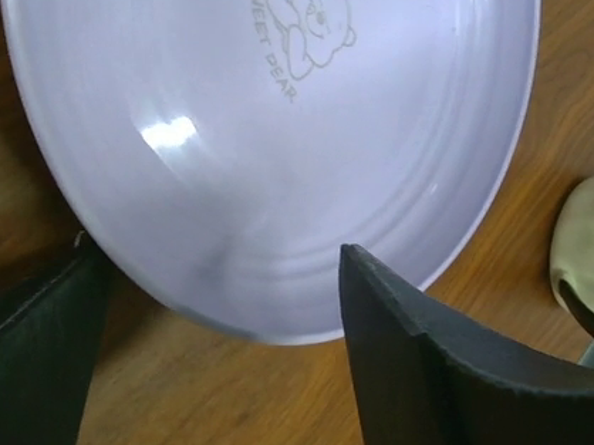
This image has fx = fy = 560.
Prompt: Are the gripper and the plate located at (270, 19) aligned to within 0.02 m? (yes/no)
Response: No

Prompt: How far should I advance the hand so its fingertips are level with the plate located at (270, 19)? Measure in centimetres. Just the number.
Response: 6.8

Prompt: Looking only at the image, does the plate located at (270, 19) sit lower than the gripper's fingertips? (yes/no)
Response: No

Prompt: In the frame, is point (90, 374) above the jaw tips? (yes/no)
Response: No

